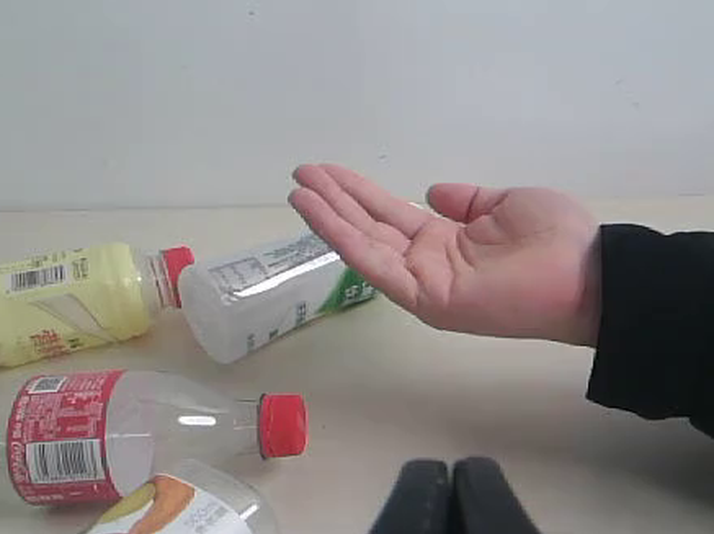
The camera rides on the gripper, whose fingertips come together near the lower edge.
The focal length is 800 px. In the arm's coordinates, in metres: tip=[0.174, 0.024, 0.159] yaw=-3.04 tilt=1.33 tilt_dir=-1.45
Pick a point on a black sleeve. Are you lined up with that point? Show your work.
Black sleeve: at (688, 324)
Going straight down, the gripper lands: below the picture
Offset right in the picture ≈ 0.092 m
Offset up in the picture ≈ 0.175 m
Picture right, in the arm's axes = (cos(yaw), sin(yaw)) = (cos(-3.04), sin(-3.04)) = (-0.995, -0.101)
Picture up, in the arm's axes = (-sin(yaw), cos(yaw)) = (0.101, -0.995)
Move = offset right × picture right + offset up × picture up = 0.092 × (-0.995, -0.101) + 0.175 × (0.101, -0.995) = (-0.074, -0.183) m
Goal = tip + move = (0.174, 0.024) + (-0.074, -0.183) = (0.100, -0.159) m
Length of the move = √((-0.074)² + (-0.183)²) = 0.197 m
Lined up (within 0.02 m)? 0.197 ≥ 0.02, so no
